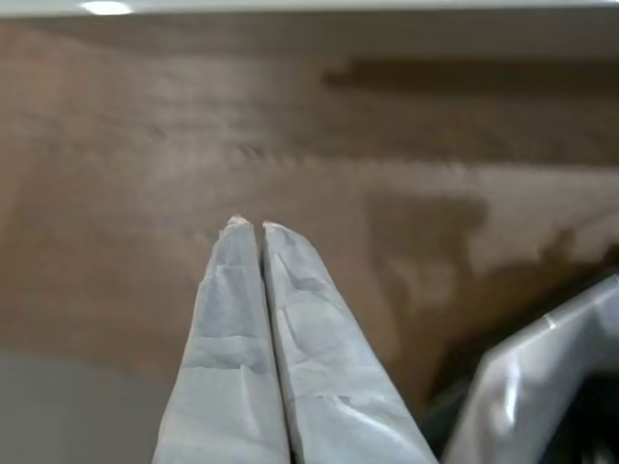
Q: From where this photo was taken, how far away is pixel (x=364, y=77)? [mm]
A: Roughly 868 millimeters.
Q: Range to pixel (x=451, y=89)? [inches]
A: Roughly 33.9 inches.
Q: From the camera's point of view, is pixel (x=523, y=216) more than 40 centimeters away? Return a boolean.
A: True
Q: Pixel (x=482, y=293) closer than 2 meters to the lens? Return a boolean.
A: True
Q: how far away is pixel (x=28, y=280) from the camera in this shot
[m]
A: Roughly 0.963 meters.
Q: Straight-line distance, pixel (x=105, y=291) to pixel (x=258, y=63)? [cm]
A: Roughly 43.8 centimeters.
